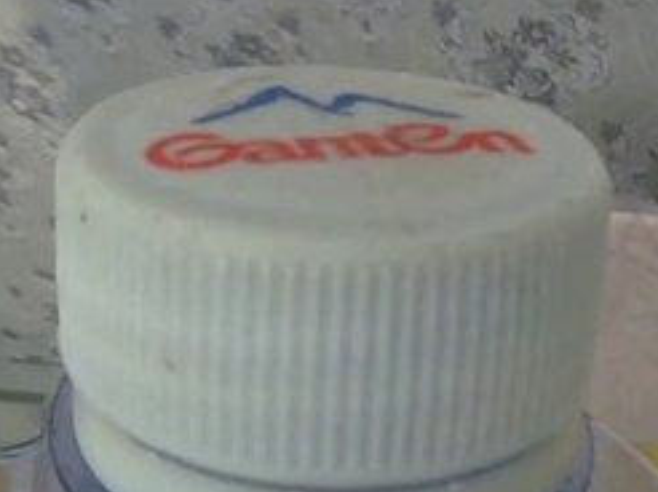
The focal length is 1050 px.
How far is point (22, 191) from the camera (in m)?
0.546
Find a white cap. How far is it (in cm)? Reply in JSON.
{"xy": [333, 271], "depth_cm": 6.7}
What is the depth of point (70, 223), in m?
0.076
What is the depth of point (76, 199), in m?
0.075
